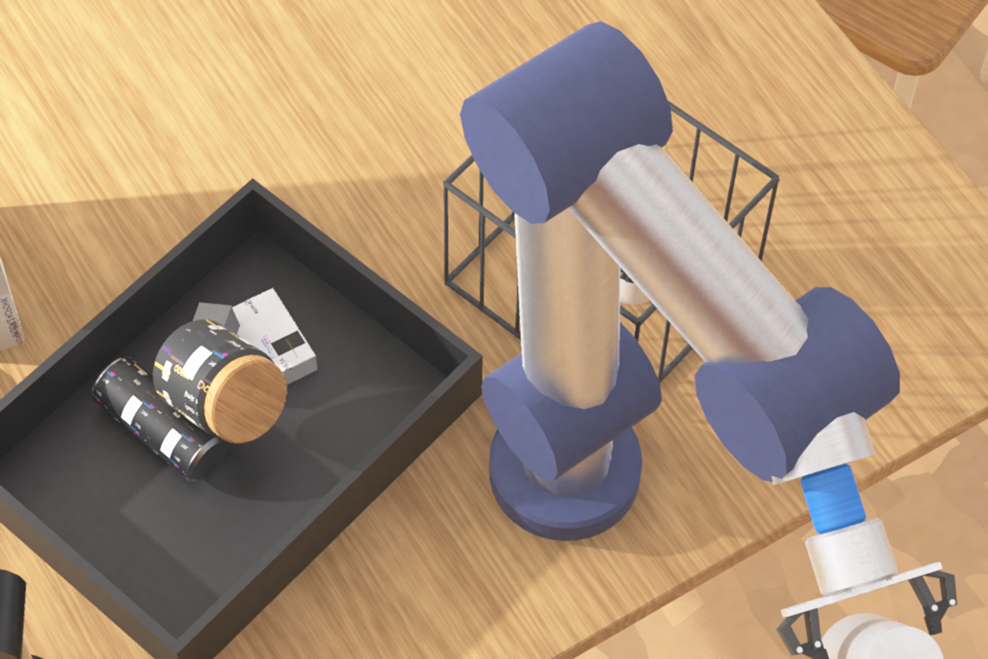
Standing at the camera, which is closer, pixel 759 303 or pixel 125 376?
pixel 759 303

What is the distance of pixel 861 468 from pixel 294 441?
537 mm

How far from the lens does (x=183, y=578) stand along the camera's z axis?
210.9 cm

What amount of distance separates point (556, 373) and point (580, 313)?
3.63 inches

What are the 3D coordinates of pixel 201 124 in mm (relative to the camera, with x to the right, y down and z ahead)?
(-302, -211, 2371)

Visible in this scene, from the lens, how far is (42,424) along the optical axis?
2187 mm

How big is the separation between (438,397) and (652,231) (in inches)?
18.39

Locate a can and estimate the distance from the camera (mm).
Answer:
[157, 420], 2134 mm

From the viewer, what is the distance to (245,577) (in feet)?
6.67

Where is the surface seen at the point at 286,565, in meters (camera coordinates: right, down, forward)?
(-0.187, 0.213, 2.075)

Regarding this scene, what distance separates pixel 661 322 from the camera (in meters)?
2.26

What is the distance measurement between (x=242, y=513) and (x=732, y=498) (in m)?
0.46

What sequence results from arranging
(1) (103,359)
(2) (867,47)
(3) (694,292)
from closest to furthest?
(3) (694,292), (1) (103,359), (2) (867,47)

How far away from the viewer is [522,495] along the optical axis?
2121mm

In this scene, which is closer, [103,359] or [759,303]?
[759,303]

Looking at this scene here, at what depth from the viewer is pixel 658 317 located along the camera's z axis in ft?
7.42

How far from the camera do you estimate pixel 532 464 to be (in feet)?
6.69

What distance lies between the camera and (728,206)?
7.296ft
